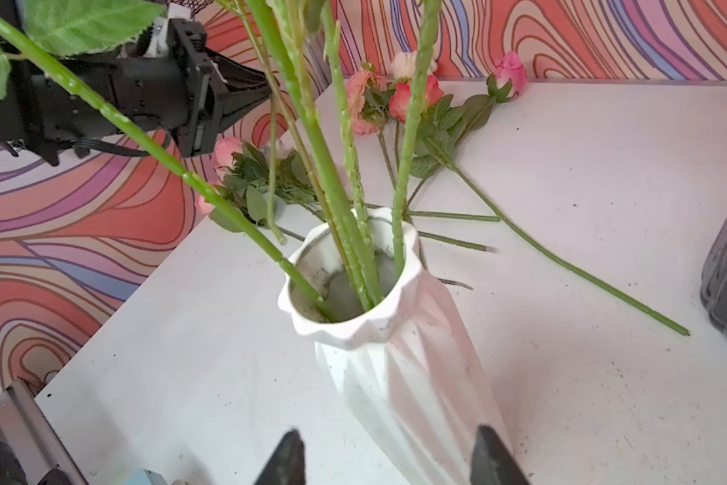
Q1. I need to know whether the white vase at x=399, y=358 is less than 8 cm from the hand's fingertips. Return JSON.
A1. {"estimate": false}

